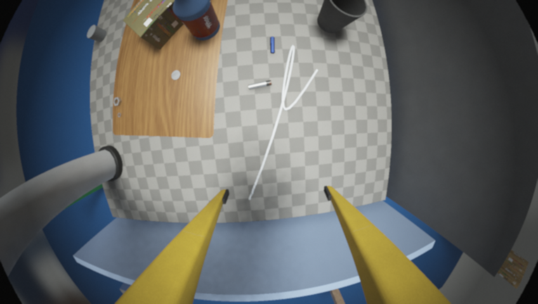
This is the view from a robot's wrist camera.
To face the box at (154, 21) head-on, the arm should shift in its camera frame up.
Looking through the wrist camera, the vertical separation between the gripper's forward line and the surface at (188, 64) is 0.13 m up.
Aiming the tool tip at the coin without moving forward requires 0.20 m left and 0.11 m up.
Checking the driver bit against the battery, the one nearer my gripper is the battery.
